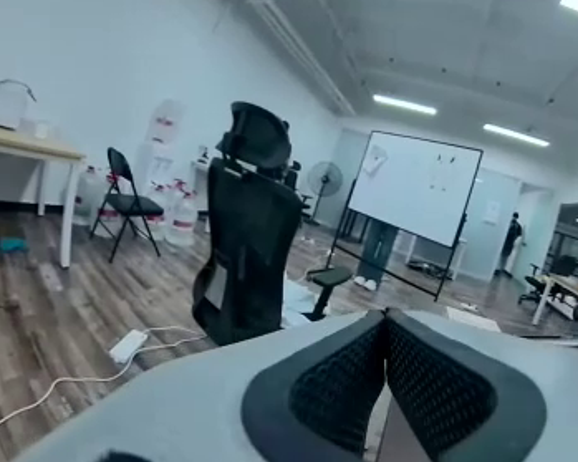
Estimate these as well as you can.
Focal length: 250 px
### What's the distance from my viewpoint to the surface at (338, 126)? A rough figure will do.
5.6 m

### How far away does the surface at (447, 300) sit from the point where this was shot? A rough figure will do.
2.8 m

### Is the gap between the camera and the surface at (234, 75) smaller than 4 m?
yes

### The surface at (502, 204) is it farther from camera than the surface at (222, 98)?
yes

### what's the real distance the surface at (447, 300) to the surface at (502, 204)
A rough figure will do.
2.7 m

